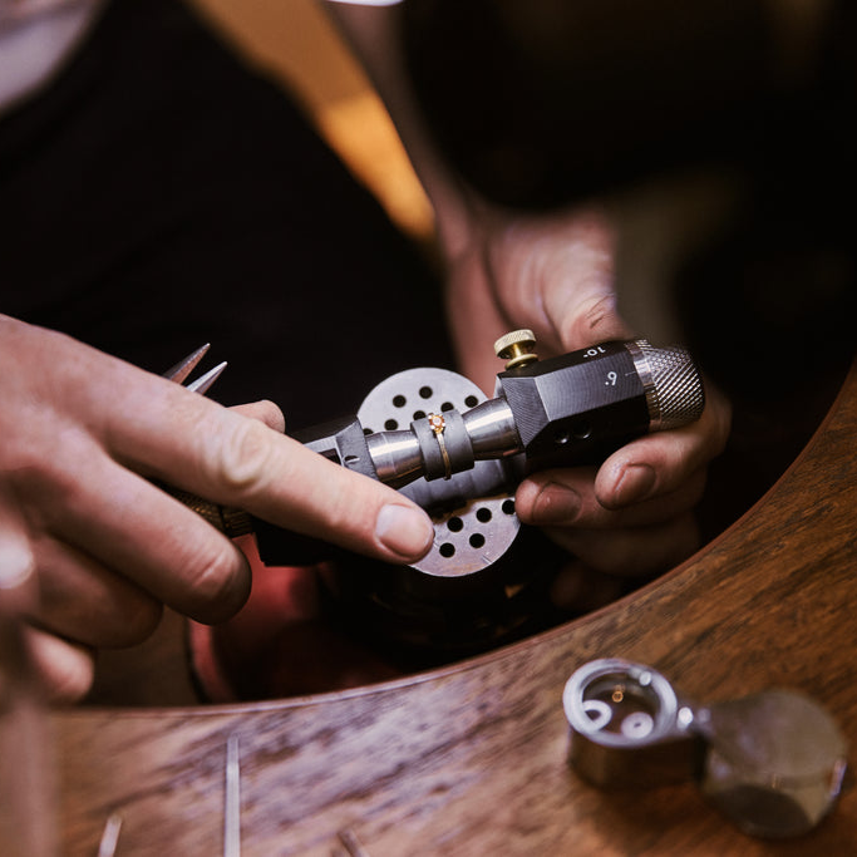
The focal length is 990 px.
Prompt: please estimate depth for the metal tool at pixel column 489, row 438
Answer in a sentence.
Response: Relative to the camera, the metal tool at pixel column 489, row 438 sits at a depth of 0.252 meters.

Prompt: Is the camera closer to the perforated metal disc than to the loupe metal housing? Return a boolean.
Response: False

Prompt: Who is nearer to the camera, the spot at column 180, row 495 or the spot at column 408, row 708? Answer in a sentence.
Response: Depth-wise, of the spot at column 180, row 495 and the spot at column 408, row 708, the nearer is the spot at column 408, row 708.

Prompt: Is the spot at column 388, row 280 more than 0.2 meters from where the picture was taken? Return a boolean.
Response: True

Prompt: What's the depth to the spot at column 82, row 607? Answer in a sentence.
Response: The spot at column 82, row 607 sits 0.258 meters from the camera.

Prompt: Please determine how far apart the metal tool at pixel column 489, row 438 and the spot at column 82, row 607 are. Answer in a sentence.
Response: The direct distance between the metal tool at pixel column 489, row 438 and the spot at column 82, row 607 works out to 0.116 meters.

